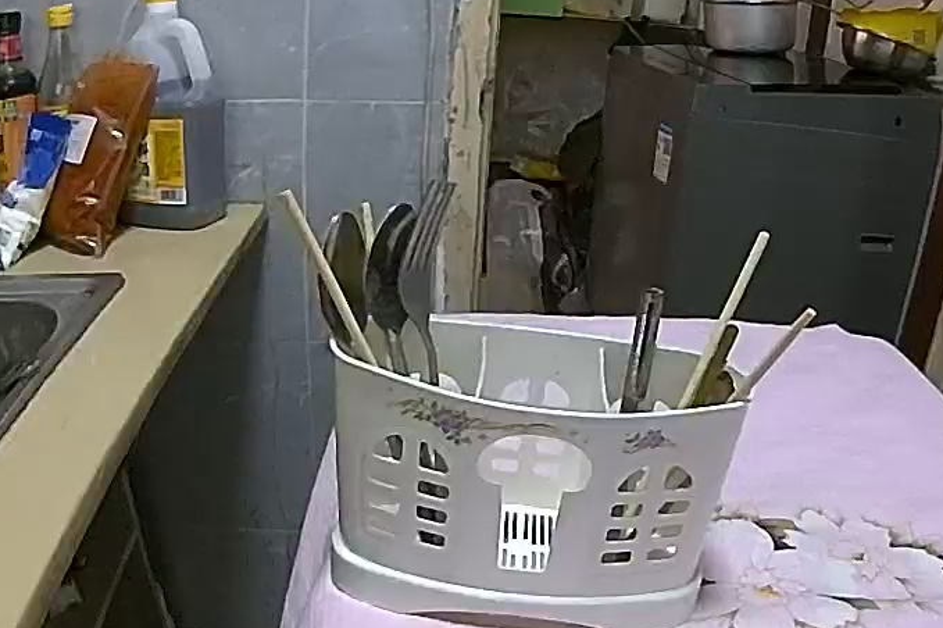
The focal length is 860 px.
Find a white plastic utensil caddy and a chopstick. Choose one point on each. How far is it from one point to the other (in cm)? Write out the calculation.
White plastic utensil caddy: at (506, 500), depth ~ 36.8 cm
Chopstick: at (328, 293), depth ~ 35.2 cm
Difference across the image ~ 11.6 cm
Depth difference = 36.8 - 35.2 = 1.6 cm
Distance = sqrt(difference across the image**2 + depth difference**2) = sqrt(11.6**2 + 1.6**2) = 11.7 cm
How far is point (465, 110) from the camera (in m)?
0.916
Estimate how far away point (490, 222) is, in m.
1.866
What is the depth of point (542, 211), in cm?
194.0
